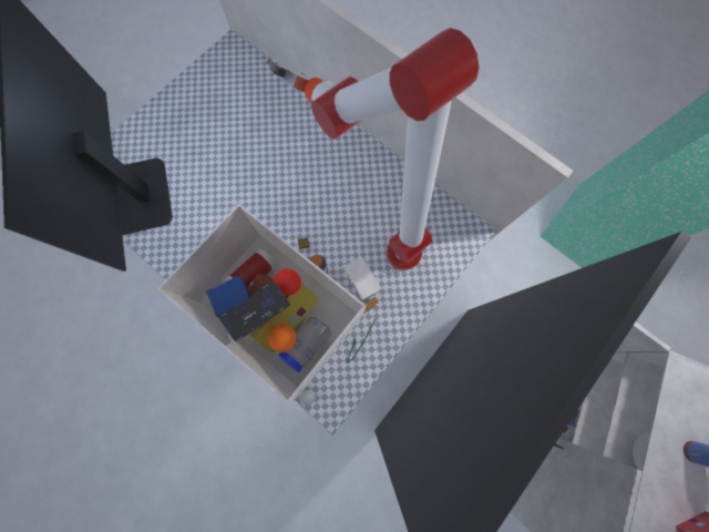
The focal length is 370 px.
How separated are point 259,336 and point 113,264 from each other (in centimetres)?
37.9

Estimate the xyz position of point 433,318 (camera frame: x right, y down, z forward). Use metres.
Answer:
(0.410, 0.273, 1.908)

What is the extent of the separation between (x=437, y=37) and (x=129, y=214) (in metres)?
0.987

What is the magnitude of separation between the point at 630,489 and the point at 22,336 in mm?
2582

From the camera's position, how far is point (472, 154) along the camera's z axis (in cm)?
89.3

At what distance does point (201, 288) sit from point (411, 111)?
0.738 metres

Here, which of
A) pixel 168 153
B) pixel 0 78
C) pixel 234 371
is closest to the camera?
pixel 0 78

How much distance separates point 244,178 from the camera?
111.1cm

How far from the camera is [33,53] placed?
2.501 feet

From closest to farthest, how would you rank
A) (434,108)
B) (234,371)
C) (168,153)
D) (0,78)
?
(434,108)
(0,78)
(168,153)
(234,371)

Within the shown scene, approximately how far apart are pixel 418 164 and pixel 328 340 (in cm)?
57.4

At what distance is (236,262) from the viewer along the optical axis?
104.8 cm

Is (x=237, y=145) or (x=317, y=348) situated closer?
(x=317, y=348)

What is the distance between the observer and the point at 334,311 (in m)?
1.019

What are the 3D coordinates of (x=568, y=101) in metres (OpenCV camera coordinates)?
(1.294, -0.993, 2.222)

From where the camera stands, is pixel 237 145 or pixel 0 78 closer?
pixel 0 78

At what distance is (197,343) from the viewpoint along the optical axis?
1862mm

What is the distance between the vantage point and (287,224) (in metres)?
1.079

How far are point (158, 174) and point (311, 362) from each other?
0.719 m

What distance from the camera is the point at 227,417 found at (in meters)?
1.783

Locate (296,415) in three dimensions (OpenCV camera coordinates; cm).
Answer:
(-28.3, 72.4, 179.0)

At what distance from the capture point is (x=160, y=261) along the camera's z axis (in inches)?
41.27

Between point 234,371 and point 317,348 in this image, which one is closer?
point 317,348
